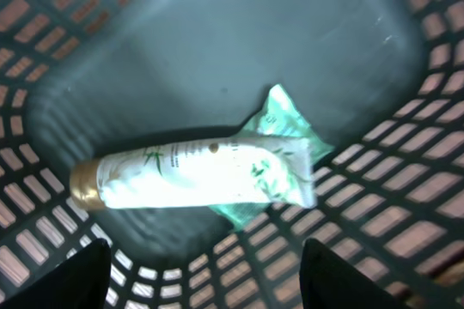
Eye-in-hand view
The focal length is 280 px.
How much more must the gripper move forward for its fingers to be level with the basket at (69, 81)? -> 19.8 cm
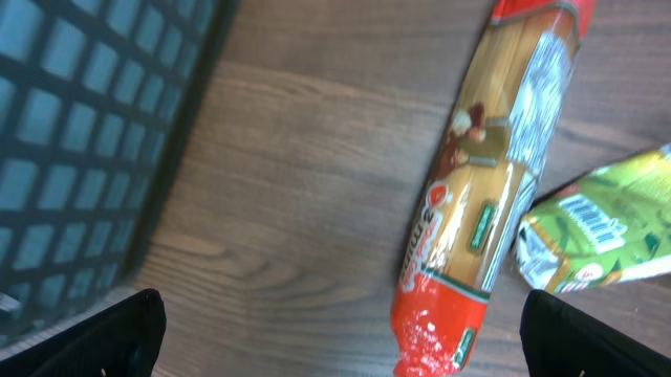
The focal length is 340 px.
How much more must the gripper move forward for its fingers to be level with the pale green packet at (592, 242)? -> 8.9 cm
